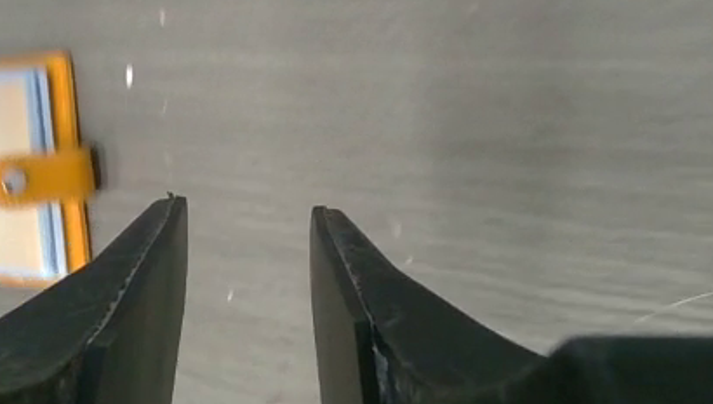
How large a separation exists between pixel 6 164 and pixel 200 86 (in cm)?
8.7

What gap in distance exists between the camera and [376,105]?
254mm

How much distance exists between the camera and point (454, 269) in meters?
0.254

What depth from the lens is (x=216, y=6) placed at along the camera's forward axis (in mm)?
272

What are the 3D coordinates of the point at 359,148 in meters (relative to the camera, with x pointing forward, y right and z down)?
(0.259, 0.000, -0.019)

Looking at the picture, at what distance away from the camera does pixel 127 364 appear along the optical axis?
0.091 m

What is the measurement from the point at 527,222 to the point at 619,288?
3.2 centimetres

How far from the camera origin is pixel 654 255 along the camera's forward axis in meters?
0.228

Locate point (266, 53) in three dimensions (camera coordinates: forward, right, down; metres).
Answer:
(0.267, -0.033, -0.054)

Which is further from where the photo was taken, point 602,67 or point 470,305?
point 470,305

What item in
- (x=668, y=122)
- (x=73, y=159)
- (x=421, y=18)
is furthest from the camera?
(x=73, y=159)

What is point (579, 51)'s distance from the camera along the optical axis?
0.225 meters

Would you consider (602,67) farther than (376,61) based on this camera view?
No

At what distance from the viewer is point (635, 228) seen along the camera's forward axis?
229 millimetres

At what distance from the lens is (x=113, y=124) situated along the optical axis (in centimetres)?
30.2

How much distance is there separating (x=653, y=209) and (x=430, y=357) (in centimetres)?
16.8

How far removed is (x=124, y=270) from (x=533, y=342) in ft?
0.567

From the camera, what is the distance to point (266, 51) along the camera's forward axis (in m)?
0.267

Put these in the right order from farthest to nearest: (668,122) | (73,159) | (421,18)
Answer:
(73,159) > (421,18) > (668,122)

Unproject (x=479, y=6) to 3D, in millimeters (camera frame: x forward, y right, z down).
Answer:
(234, 37, -61)

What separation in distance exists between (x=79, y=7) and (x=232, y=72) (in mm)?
81

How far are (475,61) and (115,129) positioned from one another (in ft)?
0.497

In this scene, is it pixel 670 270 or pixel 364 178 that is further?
pixel 364 178
